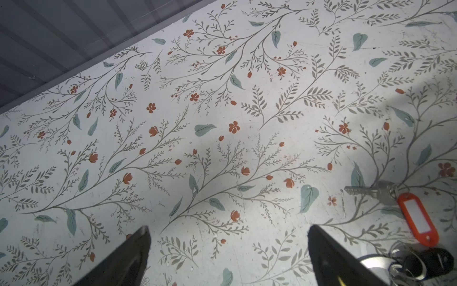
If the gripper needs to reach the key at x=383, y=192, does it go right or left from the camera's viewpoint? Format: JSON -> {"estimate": "right"}
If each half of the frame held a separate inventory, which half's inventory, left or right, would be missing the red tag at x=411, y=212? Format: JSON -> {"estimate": "left"}
